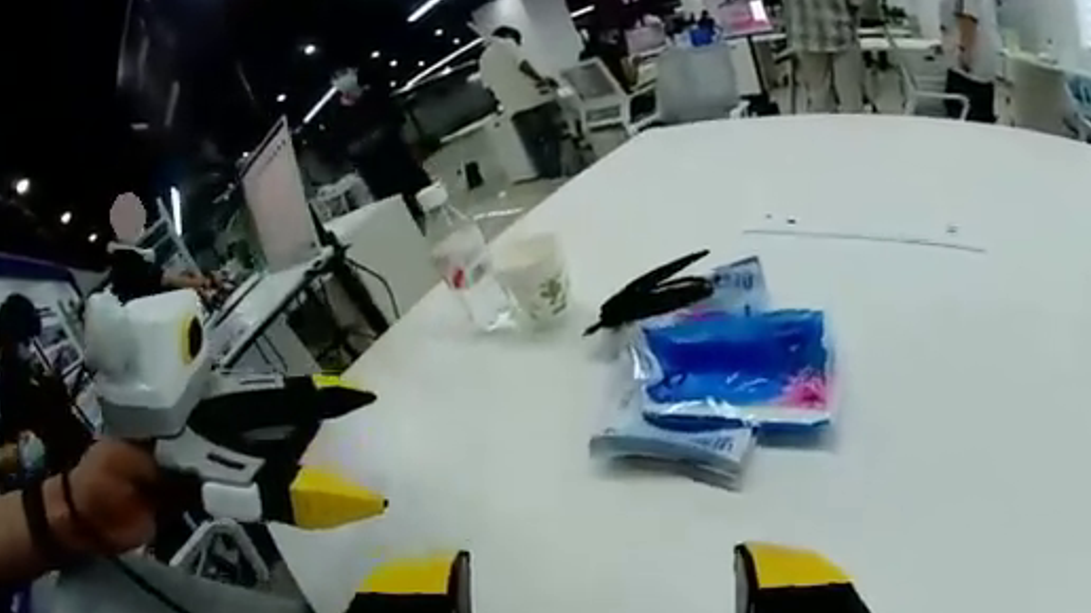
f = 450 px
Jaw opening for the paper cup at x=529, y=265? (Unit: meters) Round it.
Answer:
Approximately 0.06 m.
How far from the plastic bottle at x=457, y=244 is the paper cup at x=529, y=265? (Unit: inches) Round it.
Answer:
Best guess: 4 in.
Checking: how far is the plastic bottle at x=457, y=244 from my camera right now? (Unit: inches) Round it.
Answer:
It's 17 in away.
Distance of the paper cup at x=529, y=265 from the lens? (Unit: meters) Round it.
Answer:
The paper cup at x=529, y=265 sits about 0.42 m away.
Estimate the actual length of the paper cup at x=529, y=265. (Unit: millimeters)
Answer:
Somewhere around 91 mm.
